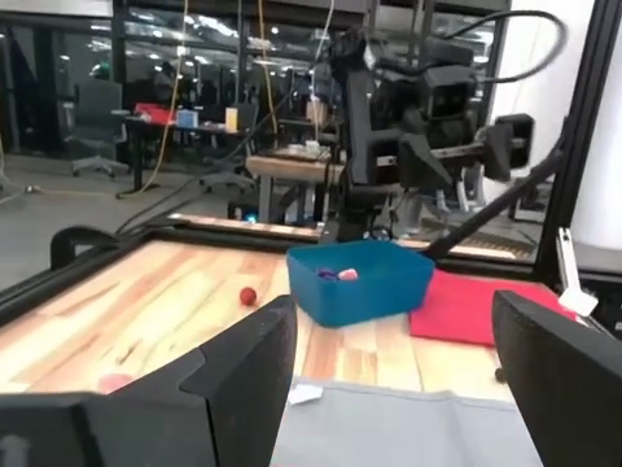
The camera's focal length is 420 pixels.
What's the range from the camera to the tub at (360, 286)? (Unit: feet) Around 1.7ft
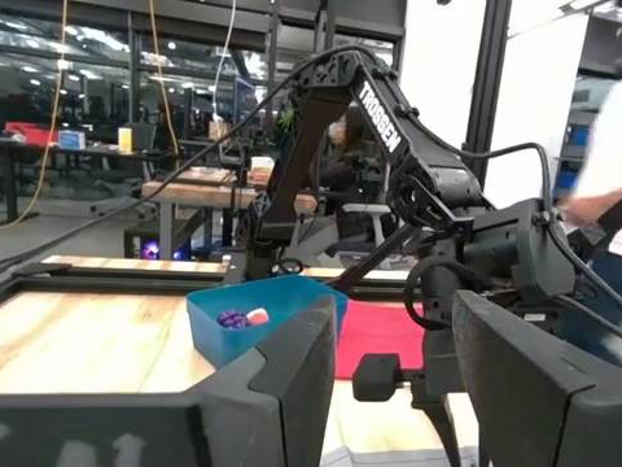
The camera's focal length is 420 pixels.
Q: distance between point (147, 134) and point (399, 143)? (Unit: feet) Around 11.6ft
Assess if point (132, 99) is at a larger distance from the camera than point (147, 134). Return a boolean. True
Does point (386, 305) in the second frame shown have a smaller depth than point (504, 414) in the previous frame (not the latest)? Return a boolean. False
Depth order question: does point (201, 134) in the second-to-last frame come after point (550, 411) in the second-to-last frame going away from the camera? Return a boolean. True
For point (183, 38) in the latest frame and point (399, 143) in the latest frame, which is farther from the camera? Point (183, 38) in the latest frame
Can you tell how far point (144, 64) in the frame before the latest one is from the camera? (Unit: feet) Around 14.9ft
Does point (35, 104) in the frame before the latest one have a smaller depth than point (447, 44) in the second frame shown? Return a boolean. False
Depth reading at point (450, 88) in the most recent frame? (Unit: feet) Around 13.7ft
